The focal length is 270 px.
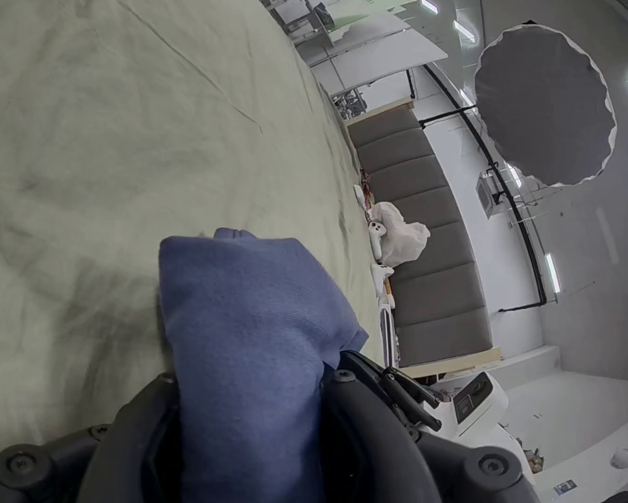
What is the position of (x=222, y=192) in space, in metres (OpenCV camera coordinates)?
(-0.058, -0.039, 0.162)

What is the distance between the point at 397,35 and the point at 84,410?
12.769 ft

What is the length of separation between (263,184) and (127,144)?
0.435 feet

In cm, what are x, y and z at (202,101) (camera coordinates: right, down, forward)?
(-7.8, -11.2, 16.4)

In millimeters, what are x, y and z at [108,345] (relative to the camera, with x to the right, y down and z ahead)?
(-71, 34, 71)

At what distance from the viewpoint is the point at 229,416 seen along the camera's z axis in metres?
0.061

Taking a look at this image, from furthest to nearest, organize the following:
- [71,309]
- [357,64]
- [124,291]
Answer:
[357,64] > [124,291] > [71,309]

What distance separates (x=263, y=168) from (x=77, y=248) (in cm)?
18.7

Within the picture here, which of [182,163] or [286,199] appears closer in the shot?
[182,163]

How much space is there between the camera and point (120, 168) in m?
0.091

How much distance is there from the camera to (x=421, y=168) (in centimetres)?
104.2

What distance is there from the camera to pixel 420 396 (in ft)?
0.635

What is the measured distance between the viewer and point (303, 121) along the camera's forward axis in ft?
1.513

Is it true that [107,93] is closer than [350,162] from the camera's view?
Yes

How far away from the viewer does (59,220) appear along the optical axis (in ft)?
0.203

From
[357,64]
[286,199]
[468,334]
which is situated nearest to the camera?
[286,199]

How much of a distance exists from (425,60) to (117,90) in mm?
3092

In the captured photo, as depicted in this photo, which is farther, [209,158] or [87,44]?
[209,158]

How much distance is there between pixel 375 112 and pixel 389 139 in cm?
19.8

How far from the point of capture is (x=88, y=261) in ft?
0.232

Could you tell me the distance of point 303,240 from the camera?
278mm

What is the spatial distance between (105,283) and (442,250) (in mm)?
1028

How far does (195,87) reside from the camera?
0.159 metres
